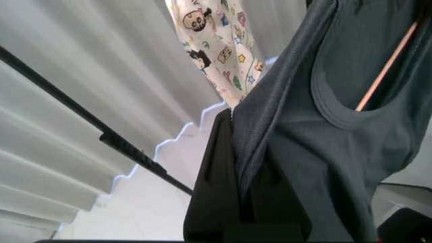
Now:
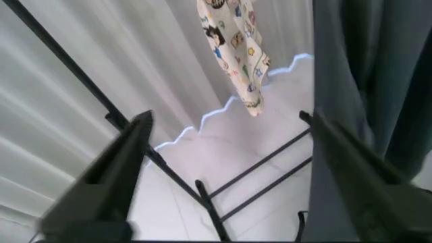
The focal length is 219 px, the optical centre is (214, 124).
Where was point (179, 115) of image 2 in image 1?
[178, 113]
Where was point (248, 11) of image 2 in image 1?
[236, 12]
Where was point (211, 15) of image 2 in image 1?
[193, 39]
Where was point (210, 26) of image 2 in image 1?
[192, 51]
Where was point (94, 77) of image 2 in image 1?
[89, 84]
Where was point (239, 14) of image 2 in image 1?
[226, 23]
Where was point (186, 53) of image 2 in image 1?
[179, 51]
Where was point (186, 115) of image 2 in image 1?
[185, 113]
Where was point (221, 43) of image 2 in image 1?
[206, 65]
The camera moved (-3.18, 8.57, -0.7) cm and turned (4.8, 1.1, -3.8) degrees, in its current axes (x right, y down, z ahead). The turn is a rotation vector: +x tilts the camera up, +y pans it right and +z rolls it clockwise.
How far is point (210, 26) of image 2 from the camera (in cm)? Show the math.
Same point in image 1: (192, 51)
Lens distortion: small
With the camera's turn undone = (192, 51) rotated by (-4.8, -1.1, 3.8) degrees = (193, 69)
Parallax in y = 69 − 26 = 43 px
Pixels from centre = 69 − 124 = -55 px
Depth = (focal length × move down − pixels from centre × move ahead) / parallax = (219 × 8.57 − (-55) × (-0.7)) / 43 = (1876.83 − 38.5) / 43 = 1838.33 / 43 = 42.8 cm
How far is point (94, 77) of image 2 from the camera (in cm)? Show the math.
Same point in image 1: (89, 84)
Lens distortion: small
With the camera's turn undone = (89, 84) rotated by (-4.8, -1.1, 3.8) degrees = (87, 94)
Parallax in y = 94 − 77 = 17 px
Pixels from centre = 94 − 124 = -30 px
Depth = (focal length × move down − pixels from centre × move ahead) / parallax = (219 × 8.57 − (-30) × (-0.7)) / 17 = (1876.83 − 21) / 17 = 1855.83 / 17 = 109.2 cm
